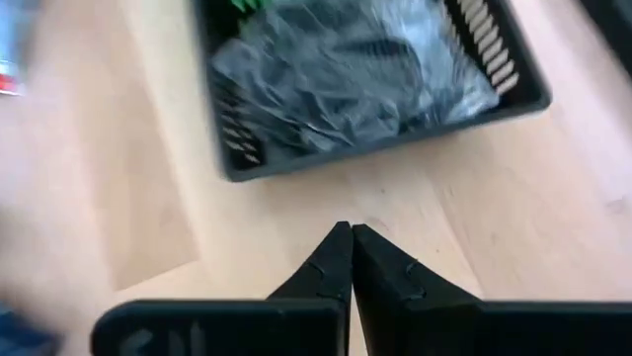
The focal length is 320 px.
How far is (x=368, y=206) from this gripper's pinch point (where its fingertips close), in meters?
0.078

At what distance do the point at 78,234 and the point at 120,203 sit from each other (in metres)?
0.027

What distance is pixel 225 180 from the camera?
0.185 metres

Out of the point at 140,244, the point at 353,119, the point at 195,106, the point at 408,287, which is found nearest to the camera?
the point at 408,287

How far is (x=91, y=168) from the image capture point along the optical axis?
18.4cm

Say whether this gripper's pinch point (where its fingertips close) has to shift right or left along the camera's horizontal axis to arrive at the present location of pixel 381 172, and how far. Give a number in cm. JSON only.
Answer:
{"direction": "right", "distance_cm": 2.8}

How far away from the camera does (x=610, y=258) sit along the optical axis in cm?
18.2

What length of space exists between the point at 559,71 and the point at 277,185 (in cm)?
20.0

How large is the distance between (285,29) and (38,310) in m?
0.193

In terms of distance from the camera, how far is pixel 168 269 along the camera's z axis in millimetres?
172

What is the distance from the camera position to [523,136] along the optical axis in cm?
19.9

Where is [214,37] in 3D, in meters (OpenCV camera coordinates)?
(-0.050, -0.071, 0.157)

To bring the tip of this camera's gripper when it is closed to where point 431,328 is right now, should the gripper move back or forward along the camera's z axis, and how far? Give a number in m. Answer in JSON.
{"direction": "back", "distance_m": 0.065}

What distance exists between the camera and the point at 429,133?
0.148 metres

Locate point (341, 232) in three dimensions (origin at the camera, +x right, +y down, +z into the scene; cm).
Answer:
(0.7, 1.5, 9.2)

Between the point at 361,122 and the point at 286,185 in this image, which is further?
the point at 286,185

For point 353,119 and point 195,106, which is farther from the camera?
point 195,106

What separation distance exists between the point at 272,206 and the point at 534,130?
6.72 inches

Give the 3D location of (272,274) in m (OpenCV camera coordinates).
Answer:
(-0.024, 0.051, 0.173)

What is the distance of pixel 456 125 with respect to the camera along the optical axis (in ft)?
0.501

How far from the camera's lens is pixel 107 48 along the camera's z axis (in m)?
0.204

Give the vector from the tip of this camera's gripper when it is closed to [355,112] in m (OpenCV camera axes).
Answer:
(0.008, -0.050, 0.042)

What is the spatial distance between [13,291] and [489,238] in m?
0.260

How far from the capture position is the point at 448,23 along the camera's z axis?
0.586 ft

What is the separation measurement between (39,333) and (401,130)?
0.654ft

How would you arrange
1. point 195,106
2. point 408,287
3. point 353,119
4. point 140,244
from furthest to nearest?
1. point 195,106
2. point 140,244
3. point 353,119
4. point 408,287

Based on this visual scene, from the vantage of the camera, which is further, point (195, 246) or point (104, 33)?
point (104, 33)
